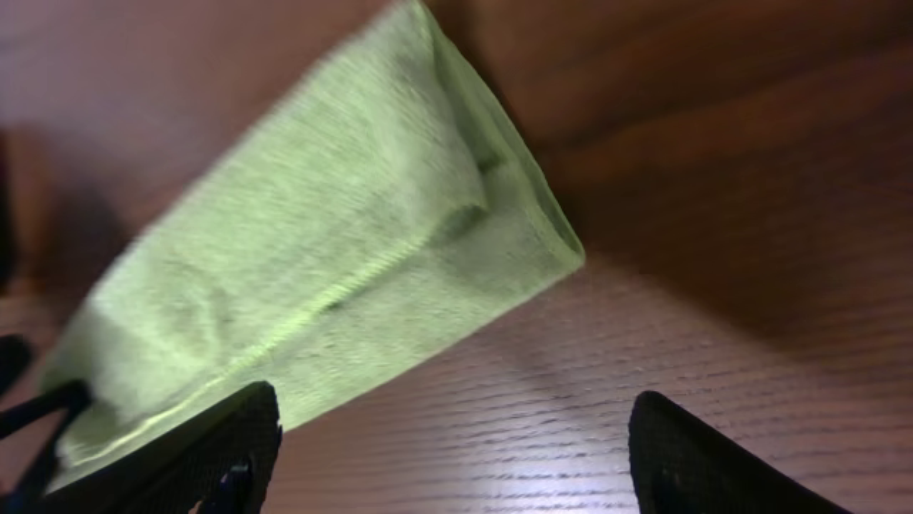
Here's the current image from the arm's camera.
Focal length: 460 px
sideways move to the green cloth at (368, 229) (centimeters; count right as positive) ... -3.1
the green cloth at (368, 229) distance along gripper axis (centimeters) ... 8.6
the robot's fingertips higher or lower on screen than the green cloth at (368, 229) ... lower
